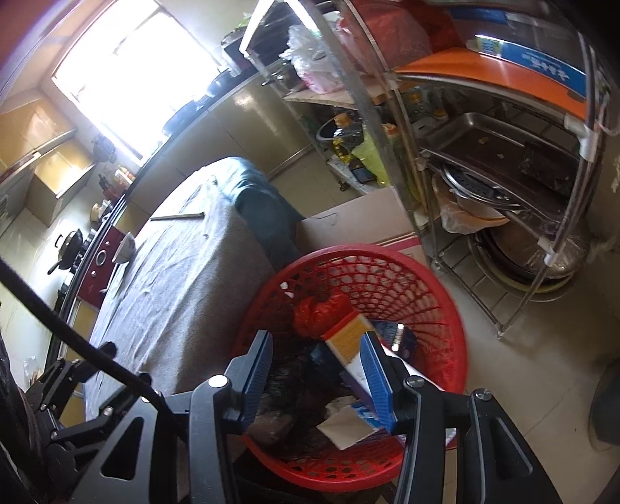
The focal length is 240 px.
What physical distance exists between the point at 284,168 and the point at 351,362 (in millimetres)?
1634

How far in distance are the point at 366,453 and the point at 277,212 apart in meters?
0.329

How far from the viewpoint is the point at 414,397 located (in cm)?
6.9

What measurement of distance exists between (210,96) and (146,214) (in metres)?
1.029

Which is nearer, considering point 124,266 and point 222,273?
point 222,273

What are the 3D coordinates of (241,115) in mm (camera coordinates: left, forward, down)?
(464, 1233, -1017)

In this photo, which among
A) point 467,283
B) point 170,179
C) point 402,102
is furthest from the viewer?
point 170,179

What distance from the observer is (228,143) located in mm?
1338

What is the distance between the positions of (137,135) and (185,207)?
198.2 cm

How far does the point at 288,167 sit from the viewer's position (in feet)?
5.338

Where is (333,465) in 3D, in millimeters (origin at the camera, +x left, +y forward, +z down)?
(-19, 171, 179)

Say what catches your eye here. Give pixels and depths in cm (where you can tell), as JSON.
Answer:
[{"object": "crumpled red plastic bag", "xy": [321, 314], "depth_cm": 26.1}, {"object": "red mesh basket", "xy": [445, 294]}, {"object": "cardboard box", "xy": [357, 225], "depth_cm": 43.6}, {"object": "orange-yellow box", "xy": [348, 333], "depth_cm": 22.9}]

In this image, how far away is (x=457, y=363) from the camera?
0.468 ft

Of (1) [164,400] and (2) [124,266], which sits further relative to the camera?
(2) [124,266]

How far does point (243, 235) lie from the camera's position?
10.85 inches

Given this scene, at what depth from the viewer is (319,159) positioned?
1484mm

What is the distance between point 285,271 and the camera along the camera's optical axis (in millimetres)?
276

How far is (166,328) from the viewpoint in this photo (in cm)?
25.9
